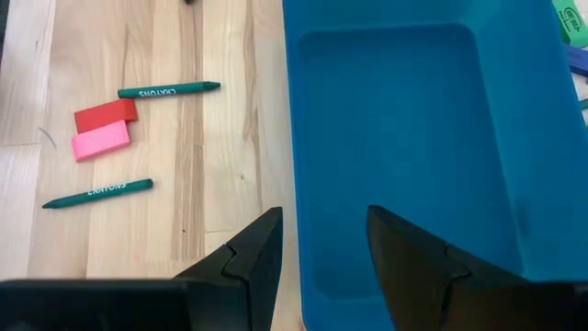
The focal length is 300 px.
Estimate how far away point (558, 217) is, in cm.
19.8
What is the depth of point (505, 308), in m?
0.045
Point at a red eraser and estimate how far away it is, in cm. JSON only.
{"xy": [105, 116], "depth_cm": 25.0}
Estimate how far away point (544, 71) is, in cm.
21.1
